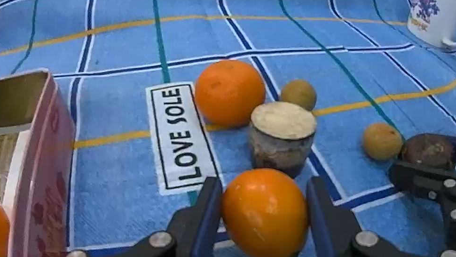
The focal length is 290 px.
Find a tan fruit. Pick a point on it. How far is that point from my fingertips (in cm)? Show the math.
Where the fingertips would meet: at (263, 187), depth ≈ 13.1 cm
Tan fruit: at (383, 142), depth ≈ 17.6 cm
Ahead = object depth - fingertip depth = 17.6 - 13.1 = 4.5 cm
Right of the fingertips ≈ 7.8 cm
Down from the fingertips ≈ -1.5 cm
Straight-line distance = sqrt(ahead^2 + right^2 + down^2) = sqrt(4.5^2 + 7.8^2 + (-1.5)^2) = 9.1 cm
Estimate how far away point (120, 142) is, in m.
0.170
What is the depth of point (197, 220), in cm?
8.8
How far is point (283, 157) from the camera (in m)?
0.149
